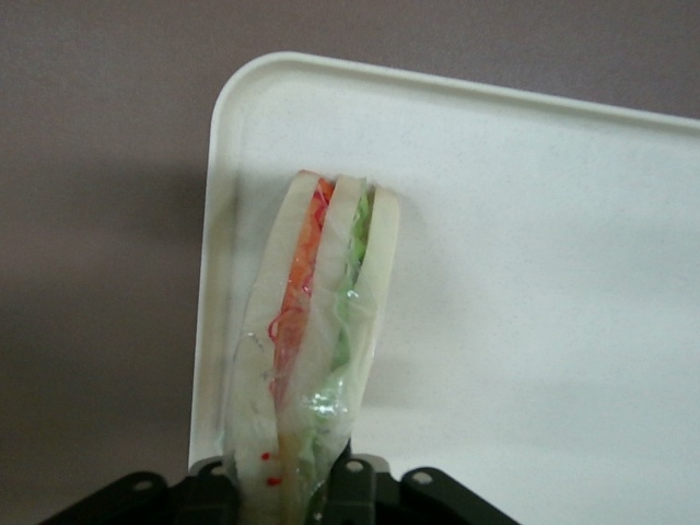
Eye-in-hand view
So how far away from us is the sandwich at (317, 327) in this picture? Approximately 12.5 cm.
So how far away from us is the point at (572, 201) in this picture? Approximately 20.1 cm.
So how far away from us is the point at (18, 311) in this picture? Approximately 22.7 cm.
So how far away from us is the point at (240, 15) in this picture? Approximately 18.8 cm.
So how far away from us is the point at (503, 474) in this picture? Approximately 23.8 cm.
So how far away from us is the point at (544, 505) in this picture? Approximately 24.2 cm.
